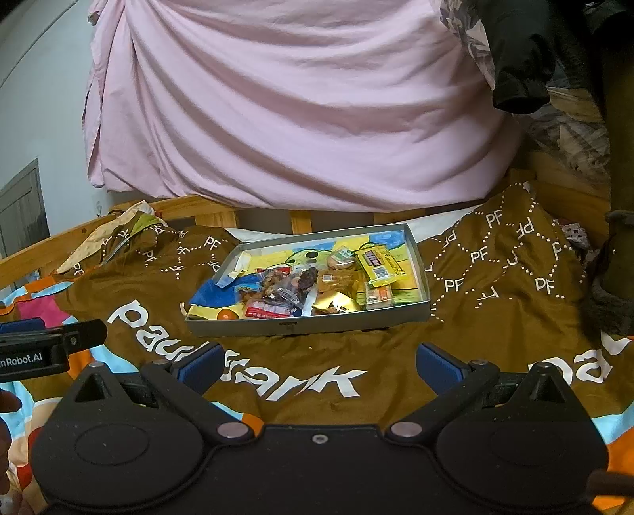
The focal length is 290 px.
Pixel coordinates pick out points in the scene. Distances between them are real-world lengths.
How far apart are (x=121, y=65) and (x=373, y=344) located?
0.961m

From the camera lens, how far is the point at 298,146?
23.54 inches

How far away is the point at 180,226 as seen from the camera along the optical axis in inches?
28.54

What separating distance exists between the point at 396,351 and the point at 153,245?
0.526 meters

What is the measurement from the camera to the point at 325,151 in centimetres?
60.2

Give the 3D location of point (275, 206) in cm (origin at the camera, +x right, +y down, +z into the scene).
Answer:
(-10.2, -14.8, 64.3)

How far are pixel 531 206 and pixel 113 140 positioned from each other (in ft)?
3.209

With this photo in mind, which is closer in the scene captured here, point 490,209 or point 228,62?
point 490,209

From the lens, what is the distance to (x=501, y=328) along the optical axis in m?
0.293

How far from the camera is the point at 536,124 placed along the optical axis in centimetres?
35.3

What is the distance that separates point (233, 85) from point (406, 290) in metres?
0.601

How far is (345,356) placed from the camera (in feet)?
1.091

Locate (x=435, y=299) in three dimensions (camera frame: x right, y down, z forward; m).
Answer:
(0.162, 0.037, 0.403)

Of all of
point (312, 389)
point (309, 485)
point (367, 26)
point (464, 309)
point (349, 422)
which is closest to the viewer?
point (309, 485)

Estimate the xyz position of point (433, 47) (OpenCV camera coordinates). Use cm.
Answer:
(25.9, -52.5, 50.2)

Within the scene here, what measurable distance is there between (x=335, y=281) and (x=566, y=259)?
34.5 centimetres

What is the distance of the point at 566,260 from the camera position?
307 millimetres

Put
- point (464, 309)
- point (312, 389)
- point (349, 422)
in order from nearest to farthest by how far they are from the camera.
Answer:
point (349, 422), point (312, 389), point (464, 309)

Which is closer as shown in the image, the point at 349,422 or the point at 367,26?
the point at 349,422

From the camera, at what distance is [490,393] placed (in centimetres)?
7.6

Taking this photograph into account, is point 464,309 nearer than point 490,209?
Yes

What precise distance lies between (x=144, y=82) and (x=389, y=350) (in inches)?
34.70

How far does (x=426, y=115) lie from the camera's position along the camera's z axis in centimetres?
55.0
